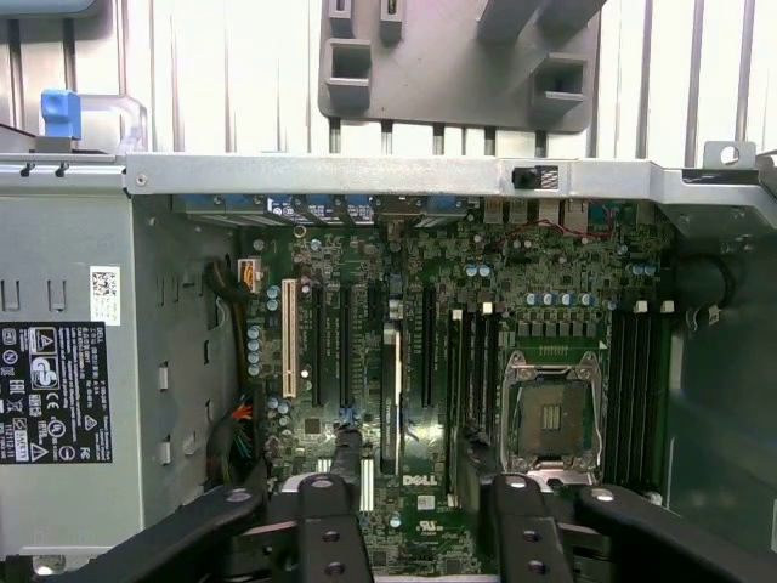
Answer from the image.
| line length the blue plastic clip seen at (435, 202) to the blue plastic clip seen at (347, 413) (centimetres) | 19 |
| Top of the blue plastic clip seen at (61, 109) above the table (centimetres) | 16 |
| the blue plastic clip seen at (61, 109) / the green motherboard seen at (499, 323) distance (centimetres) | 29 |
